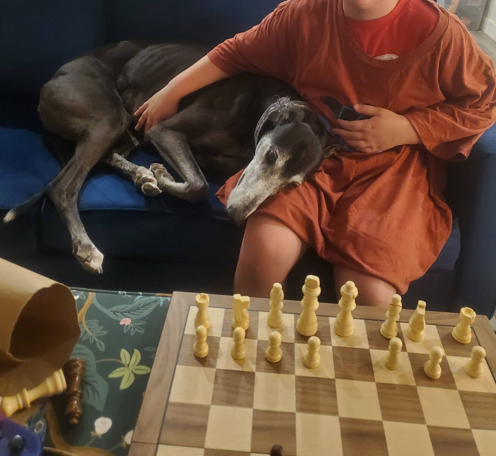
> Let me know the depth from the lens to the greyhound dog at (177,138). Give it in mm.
1351 millimetres
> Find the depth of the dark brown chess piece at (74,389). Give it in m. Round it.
0.83 metres
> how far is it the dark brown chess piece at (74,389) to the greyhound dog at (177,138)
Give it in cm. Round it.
65 centimetres
